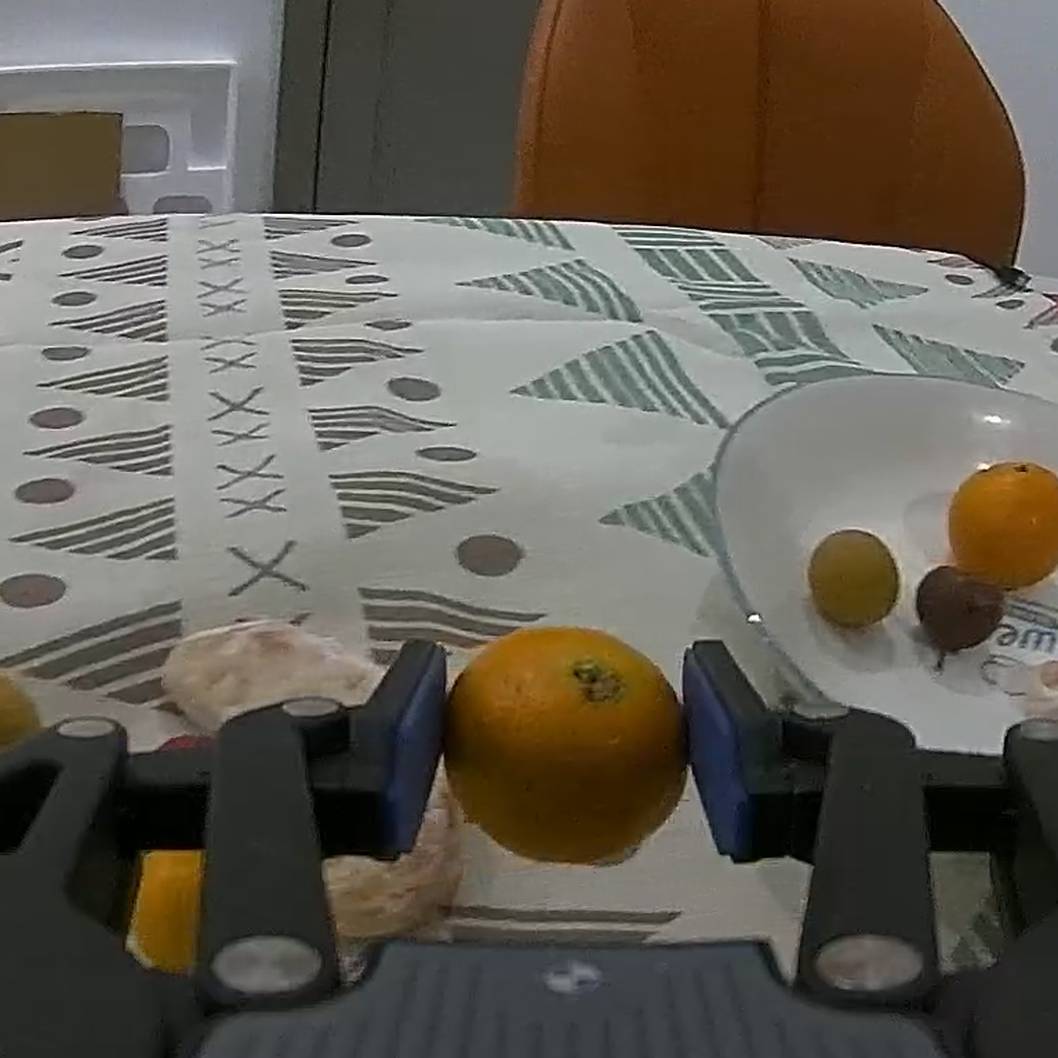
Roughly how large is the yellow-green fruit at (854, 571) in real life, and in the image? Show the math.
True size ≈ 2.7 cm
Edges: (854, 530), (854, 626)
Size in the image = 626 - 530 = 96 px
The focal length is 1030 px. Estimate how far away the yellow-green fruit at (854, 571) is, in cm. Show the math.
Distance from the camera = focal length × true size / size in the image = 1030 × 2.7 / 96 = 29.0 cm
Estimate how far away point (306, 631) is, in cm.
25.1
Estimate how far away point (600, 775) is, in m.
0.121
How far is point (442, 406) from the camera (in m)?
0.353
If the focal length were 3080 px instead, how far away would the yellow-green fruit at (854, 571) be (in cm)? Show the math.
Distance from the camera = focal length × true size / size in the image = 3080 × 2.7 / 96 = 86.6 cm
